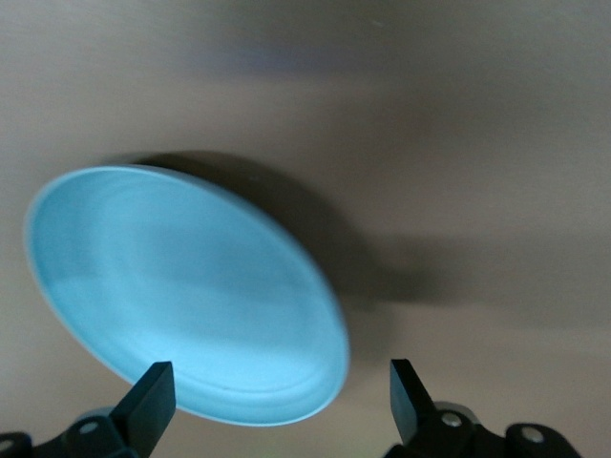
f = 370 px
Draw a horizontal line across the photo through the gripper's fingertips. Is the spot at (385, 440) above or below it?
Below.

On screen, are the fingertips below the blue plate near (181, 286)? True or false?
True.

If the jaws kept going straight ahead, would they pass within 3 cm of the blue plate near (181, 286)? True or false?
False.

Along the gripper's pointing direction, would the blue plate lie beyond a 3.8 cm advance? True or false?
True.

